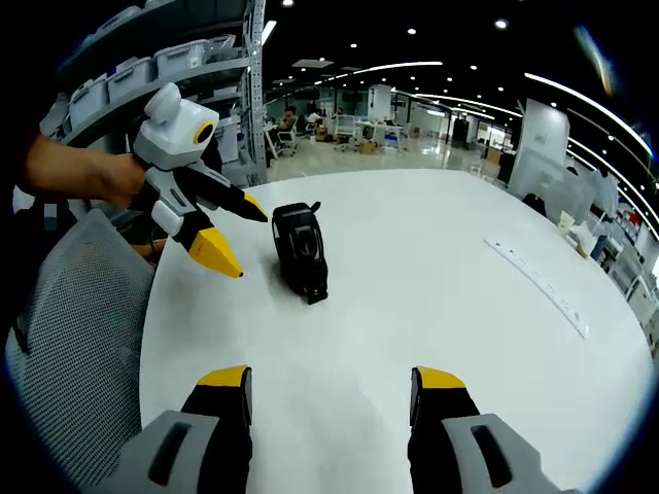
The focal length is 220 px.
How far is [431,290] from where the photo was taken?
25.4cm

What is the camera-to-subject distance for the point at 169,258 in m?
0.290

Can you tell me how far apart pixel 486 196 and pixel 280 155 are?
12.618 ft

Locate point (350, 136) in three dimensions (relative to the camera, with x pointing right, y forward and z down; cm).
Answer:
(37.8, 418.6, -275.6)

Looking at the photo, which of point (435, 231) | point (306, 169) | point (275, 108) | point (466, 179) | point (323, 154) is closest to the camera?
point (435, 231)

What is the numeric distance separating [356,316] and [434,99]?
6679mm

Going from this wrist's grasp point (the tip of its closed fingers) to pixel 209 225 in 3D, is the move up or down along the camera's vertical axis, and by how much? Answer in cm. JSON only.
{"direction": "up", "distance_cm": 9.1}

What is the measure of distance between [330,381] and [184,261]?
0.278 meters

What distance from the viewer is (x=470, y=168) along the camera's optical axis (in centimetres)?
392.0

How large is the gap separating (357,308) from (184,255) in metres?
0.285

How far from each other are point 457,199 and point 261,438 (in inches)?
25.82

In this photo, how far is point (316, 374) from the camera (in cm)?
17.3

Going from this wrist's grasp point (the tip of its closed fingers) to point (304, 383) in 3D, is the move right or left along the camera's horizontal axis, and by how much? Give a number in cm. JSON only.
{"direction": "left", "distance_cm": 2.9}

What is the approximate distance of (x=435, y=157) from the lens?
4007mm

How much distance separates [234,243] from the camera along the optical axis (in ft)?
1.065

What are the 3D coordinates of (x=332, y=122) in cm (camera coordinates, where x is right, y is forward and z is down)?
(-2.9, 427.5, -320.6)

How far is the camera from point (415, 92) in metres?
4.276

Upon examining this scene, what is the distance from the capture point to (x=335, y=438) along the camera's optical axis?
0.128m

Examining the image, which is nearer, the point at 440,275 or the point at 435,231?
the point at 440,275

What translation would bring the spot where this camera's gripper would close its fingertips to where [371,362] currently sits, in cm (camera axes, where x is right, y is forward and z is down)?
(3.1, 5.7, 3.0)

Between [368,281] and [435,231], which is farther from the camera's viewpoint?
[435,231]

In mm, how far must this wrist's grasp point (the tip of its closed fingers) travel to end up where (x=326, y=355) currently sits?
68

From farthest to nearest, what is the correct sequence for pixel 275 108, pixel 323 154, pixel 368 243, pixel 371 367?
pixel 275 108, pixel 323 154, pixel 368 243, pixel 371 367

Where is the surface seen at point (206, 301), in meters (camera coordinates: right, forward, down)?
(-0.154, 0.230, 0.047)

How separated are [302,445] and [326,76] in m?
6.398

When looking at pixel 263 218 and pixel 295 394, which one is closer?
pixel 295 394

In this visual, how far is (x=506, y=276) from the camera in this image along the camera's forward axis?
28.0 cm
